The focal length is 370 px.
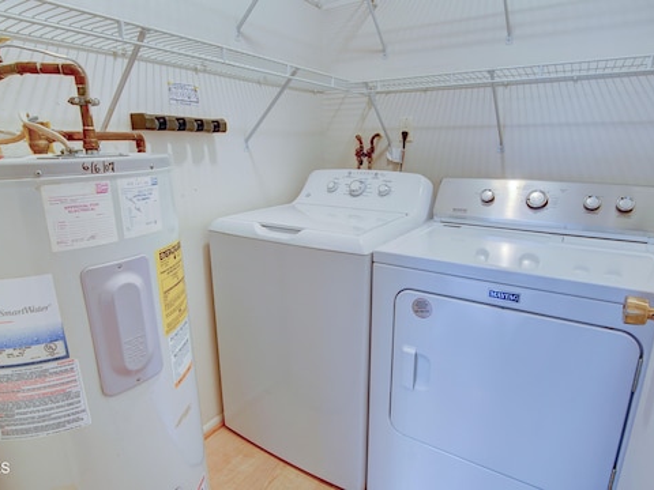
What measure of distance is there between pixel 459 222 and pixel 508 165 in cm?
44

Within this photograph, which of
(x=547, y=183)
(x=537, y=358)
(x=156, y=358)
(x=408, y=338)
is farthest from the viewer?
(x=547, y=183)

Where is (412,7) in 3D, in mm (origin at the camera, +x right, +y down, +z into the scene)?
(441, -1230, 1906)

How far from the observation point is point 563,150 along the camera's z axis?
166 cm

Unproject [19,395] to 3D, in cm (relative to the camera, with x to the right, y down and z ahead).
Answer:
(-57, 28, 69)

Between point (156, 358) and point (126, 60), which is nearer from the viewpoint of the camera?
point (156, 358)

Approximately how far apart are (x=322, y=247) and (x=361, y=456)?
0.82 metres

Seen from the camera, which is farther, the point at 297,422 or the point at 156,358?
the point at 297,422

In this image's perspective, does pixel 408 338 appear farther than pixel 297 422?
No

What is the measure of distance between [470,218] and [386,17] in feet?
3.99

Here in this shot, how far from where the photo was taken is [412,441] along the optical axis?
4.18 feet

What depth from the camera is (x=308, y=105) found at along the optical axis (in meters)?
2.17

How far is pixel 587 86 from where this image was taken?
5.16 ft

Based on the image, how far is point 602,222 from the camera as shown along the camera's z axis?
1.39m

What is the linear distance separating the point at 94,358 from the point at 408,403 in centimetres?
95

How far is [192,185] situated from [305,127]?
2.87 feet

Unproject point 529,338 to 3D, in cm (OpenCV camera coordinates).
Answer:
(56, 26, 101)

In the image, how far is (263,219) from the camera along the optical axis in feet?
5.06

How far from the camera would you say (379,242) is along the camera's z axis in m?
1.28

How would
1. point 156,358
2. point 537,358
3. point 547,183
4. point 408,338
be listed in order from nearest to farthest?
point 156,358 → point 537,358 → point 408,338 → point 547,183

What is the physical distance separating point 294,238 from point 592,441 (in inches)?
41.3

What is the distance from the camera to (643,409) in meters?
0.73

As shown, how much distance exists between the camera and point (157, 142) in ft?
4.60
